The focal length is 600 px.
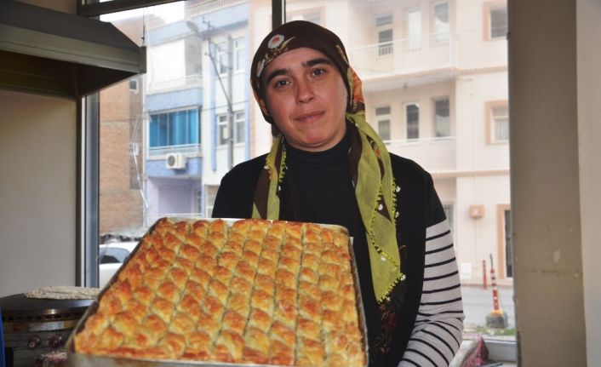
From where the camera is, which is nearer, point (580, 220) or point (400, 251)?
point (400, 251)

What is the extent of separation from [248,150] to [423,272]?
2406mm

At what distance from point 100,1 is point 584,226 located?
3.34 meters

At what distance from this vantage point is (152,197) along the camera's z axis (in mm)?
3973

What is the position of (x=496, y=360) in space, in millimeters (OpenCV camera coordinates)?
(994, 897, 3055)

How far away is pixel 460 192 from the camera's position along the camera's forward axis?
3068 mm

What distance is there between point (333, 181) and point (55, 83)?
7.15ft

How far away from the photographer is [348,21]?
3236 millimetres

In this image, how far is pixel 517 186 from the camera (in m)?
2.52

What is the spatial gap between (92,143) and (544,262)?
3.02 m

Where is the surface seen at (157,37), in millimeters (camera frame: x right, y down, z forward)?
(-925, -945, 3889)

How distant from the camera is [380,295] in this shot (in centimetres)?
121

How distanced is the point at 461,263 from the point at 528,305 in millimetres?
650

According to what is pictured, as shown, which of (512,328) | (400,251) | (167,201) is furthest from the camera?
(167,201)

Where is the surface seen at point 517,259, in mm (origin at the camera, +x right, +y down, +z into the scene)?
(898, 314, 2500)

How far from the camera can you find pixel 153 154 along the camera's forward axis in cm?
399

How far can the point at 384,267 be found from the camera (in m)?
1.22

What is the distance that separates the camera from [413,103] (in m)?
3.16

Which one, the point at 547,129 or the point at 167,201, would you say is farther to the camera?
the point at 167,201

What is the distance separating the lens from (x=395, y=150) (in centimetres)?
321

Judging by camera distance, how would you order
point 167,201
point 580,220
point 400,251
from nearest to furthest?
point 400,251 → point 580,220 → point 167,201

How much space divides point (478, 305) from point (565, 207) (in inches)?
34.9

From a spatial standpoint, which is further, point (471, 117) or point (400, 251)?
point (471, 117)
